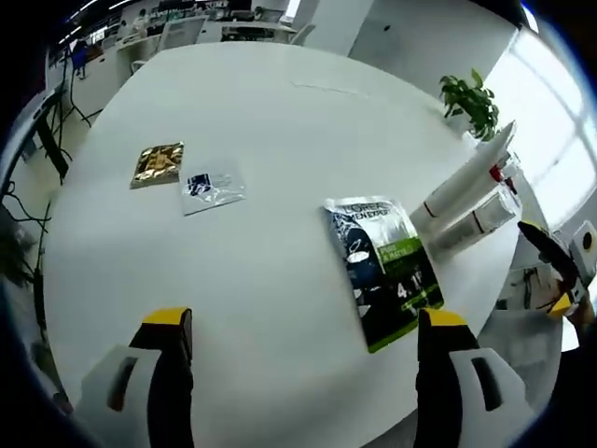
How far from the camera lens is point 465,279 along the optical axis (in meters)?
0.218

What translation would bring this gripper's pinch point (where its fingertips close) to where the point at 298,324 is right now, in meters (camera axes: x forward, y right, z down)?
(0.019, -0.001, 0.030)

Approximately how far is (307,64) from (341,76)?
0.380 feet

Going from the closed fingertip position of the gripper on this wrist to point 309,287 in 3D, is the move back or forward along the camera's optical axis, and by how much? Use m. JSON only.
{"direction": "forward", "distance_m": 0.037}

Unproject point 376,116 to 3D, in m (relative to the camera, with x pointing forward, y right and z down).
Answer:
(0.376, 0.166, -0.242)

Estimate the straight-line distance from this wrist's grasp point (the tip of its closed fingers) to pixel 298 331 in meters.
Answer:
0.039

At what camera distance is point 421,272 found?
19.2 centimetres

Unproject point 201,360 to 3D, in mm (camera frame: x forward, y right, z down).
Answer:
(109, -77, 104)

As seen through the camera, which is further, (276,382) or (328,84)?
(328,84)

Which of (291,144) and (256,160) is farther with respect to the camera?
(291,144)

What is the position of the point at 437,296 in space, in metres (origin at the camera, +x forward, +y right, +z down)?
(0.185, 0.162, 0.087)

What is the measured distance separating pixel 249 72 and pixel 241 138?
281 mm

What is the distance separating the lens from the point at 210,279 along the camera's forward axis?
0.466 feet

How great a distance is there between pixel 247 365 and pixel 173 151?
9.33 inches

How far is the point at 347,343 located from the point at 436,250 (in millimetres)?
161

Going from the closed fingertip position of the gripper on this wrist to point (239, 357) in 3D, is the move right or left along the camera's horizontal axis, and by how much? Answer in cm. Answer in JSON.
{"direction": "left", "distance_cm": 4.5}

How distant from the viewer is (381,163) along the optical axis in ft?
0.914

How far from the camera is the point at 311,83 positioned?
0.381 meters

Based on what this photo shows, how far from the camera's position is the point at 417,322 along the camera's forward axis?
0.164 m

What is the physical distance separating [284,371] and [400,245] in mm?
172

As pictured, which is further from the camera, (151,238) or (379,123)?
(379,123)

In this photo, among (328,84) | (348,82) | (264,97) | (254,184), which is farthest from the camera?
(348,82)

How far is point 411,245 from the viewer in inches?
8.10

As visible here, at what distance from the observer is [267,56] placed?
459 millimetres

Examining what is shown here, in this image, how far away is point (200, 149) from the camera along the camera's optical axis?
0.661ft

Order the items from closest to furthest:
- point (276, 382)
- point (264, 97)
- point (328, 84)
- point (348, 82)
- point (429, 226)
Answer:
point (276, 382)
point (429, 226)
point (264, 97)
point (328, 84)
point (348, 82)

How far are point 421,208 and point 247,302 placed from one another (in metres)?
0.220
